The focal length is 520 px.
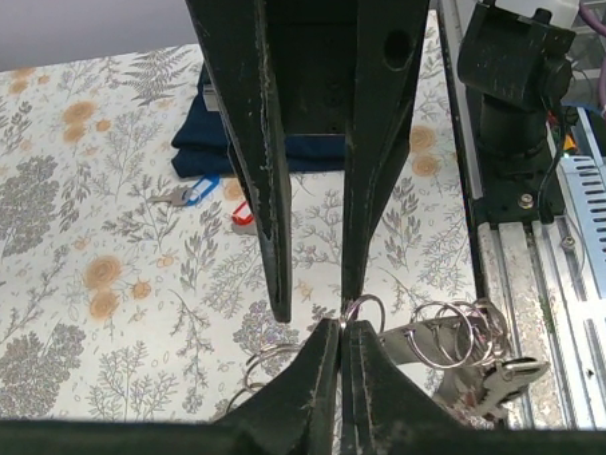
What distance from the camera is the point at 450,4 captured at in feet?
2.277

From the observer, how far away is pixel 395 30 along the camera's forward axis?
137 millimetres

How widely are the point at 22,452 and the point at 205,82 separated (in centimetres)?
63.8

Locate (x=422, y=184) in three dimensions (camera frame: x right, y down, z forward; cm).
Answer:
(12.0, -4.3, 52.0)

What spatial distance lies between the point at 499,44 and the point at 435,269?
19.2 centimetres

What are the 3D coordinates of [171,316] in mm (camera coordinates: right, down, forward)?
(-121, 83, 491)

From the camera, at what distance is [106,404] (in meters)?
0.452

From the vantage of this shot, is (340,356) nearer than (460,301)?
Yes

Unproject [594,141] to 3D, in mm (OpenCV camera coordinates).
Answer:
(294, -88, 505)

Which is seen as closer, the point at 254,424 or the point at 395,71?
the point at 254,424

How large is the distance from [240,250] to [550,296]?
0.290 meters

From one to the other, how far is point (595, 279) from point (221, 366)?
328mm

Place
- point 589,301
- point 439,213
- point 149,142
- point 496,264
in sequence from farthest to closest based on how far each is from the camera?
1. point 149,142
2. point 439,213
3. point 496,264
4. point 589,301

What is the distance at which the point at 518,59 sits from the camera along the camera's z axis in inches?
15.86

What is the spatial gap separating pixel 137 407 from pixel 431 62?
0.496 m

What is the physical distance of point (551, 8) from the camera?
1.254ft

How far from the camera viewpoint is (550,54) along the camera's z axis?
1.316ft

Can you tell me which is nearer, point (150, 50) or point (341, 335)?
point (341, 335)

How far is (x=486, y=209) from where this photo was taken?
47.8cm

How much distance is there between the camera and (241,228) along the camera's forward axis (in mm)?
537

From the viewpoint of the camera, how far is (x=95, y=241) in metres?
0.572

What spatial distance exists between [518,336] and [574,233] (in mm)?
117

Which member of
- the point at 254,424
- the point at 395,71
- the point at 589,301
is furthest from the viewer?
the point at 589,301
